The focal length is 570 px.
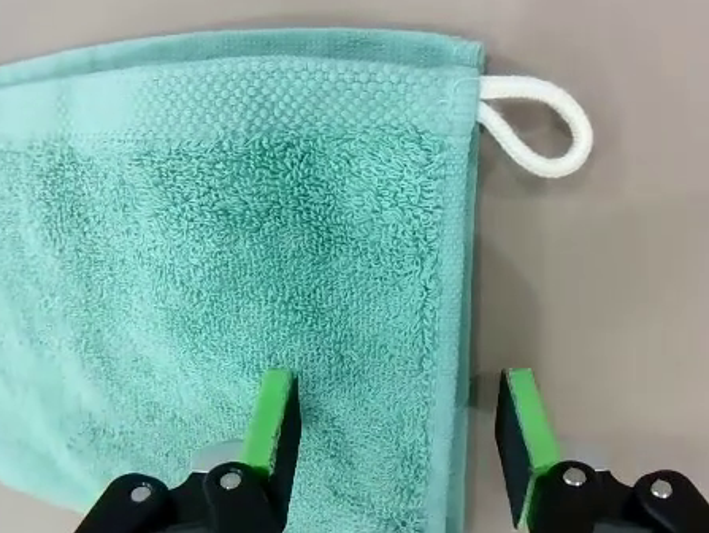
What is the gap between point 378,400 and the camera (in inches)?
6.22

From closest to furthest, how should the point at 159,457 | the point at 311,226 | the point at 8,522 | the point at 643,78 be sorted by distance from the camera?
the point at 643,78 < the point at 311,226 < the point at 159,457 < the point at 8,522

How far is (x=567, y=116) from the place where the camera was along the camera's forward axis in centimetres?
12.7

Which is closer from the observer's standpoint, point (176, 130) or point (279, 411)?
point (279, 411)

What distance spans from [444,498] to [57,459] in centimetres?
16.8

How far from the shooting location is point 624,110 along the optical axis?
12.7 cm

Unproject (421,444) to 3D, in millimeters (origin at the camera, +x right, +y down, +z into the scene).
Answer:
(18, 51, 158)

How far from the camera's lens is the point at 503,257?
14.7 centimetres

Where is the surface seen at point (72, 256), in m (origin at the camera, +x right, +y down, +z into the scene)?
(-0.099, -0.003, 0.185)

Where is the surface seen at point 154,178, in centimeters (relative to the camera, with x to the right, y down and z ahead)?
(-5.8, -2.5, 16.0)

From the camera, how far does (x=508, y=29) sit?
0.423 feet

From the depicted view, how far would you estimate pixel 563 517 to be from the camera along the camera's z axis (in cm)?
8.8

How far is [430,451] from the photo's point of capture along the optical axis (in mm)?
157

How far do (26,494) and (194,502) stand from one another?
0.217 m

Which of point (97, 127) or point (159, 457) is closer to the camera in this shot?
point (97, 127)

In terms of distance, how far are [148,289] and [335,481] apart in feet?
0.272

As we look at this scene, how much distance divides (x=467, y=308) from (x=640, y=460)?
7.5 centimetres

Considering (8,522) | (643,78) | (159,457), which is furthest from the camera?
(8,522)

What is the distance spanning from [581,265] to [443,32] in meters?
0.069

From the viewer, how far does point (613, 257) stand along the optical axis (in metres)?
0.139

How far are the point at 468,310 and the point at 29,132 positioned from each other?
6.14 inches

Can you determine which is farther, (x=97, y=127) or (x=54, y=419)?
(x=54, y=419)

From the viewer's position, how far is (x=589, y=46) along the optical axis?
12.4 cm
